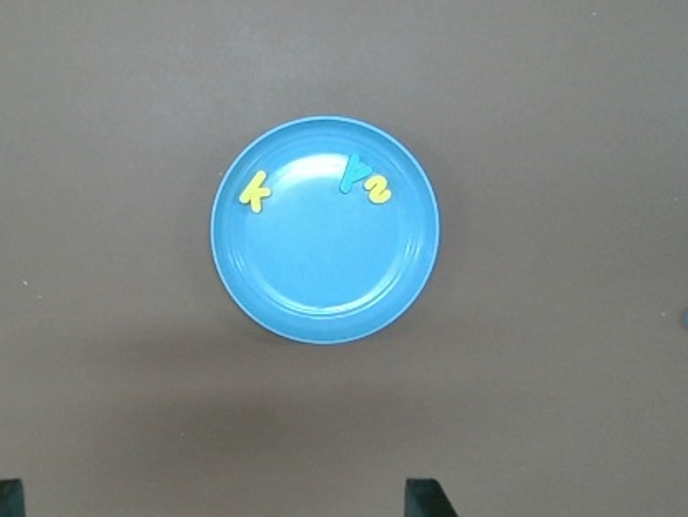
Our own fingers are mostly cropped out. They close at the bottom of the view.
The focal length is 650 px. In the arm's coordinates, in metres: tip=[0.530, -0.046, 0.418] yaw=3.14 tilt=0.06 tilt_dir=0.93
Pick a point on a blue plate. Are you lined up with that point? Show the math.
Blue plate: pixel (319, 268)
Spot straight below the gripper: (263, 256)
Offset right in the picture ≈ 0.050 m
Offset up in the picture ≈ -0.012 m
Picture right, in the arm's axes = (cos(yaw), sin(yaw)) = (cos(3.14), sin(3.14)) = (-1.000, 0.002)
Picture up, in the arm's axes = (-sin(yaw), cos(yaw)) = (-0.002, -1.000)
Move = offset right × picture right + offset up × picture up = 0.050 × (-1.000, 0.002) + (-0.012) × (-0.002, -1.000) = (-0.050, 0.012) m
Target = tip + move = (0.530, -0.046) + (-0.050, 0.012) = (0.480, -0.034) m
Length of the move = √((-0.050)² + 0.012²) = 0.051 m
Lined up (within 0.02 m)? 0.051 ≥ 0.02, so no
